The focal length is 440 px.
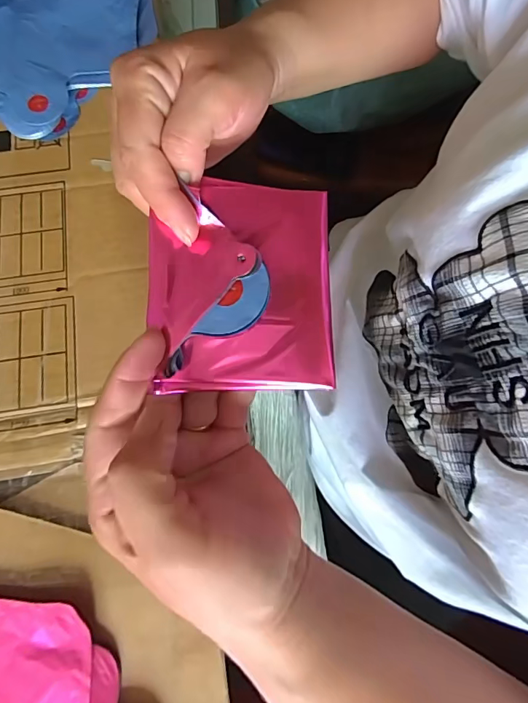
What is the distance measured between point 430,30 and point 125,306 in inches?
10.99

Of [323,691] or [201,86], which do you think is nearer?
[201,86]

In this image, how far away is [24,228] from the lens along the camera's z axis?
29.9cm

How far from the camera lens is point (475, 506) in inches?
8.79

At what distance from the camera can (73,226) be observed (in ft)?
0.991

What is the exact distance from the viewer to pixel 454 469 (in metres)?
0.229

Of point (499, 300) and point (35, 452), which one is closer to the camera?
point (499, 300)

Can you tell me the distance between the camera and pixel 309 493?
18.86 inches

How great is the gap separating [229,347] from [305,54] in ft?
0.545

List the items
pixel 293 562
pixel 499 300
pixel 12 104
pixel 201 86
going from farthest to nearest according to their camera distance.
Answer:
pixel 12 104
pixel 293 562
pixel 499 300
pixel 201 86

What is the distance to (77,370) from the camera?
0.296 m

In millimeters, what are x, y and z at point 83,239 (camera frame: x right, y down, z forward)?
(-131, -85, 301)

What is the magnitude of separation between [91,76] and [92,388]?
24.1 centimetres

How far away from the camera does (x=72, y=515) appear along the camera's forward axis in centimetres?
29.1

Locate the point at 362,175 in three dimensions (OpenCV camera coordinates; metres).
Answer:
(0.158, -0.290, 0.663)

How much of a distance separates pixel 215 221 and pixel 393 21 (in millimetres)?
179

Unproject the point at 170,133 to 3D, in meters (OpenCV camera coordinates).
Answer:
(-0.040, -0.093, 0.166)

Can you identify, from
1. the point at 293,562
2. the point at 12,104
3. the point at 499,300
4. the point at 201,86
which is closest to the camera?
the point at 201,86

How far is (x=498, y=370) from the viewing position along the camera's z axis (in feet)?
0.643

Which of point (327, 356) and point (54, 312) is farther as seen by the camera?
point (54, 312)

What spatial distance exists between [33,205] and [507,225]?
30.2 centimetres

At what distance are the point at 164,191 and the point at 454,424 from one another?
0.173 metres

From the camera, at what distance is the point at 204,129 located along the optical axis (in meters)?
0.168
